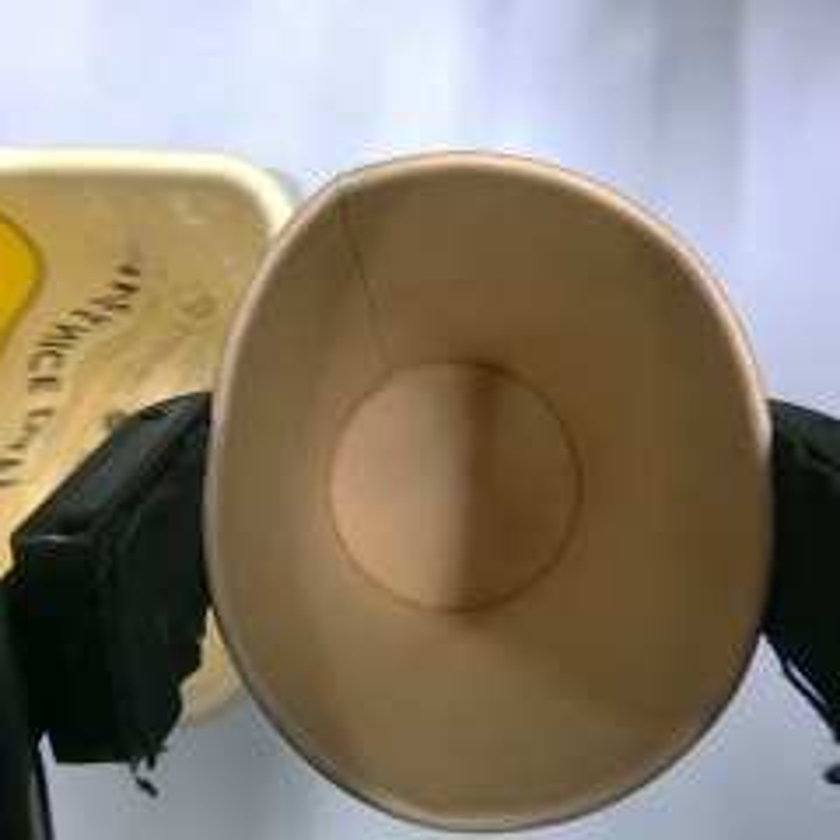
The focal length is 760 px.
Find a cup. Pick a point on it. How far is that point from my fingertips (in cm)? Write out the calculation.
Where the fingertips would meet: pixel (471, 470), depth: about 11.4 cm
Cup: pixel (484, 491), depth: about 15.4 cm
Ahead = object depth - fingertip depth = 15.4 - 11.4 = 4.0 cm
Right of the fingertips: about 0.6 cm
Down from the fingertips: about 0.7 cm
Total distance = sqrt(ahead^2 + right^2 + down^2) = sqrt(4.0^2 + 0.6^2 + 0.7^2) = 4.1 cm
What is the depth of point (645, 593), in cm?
10.5
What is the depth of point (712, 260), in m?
0.35
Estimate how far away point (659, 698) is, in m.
0.09
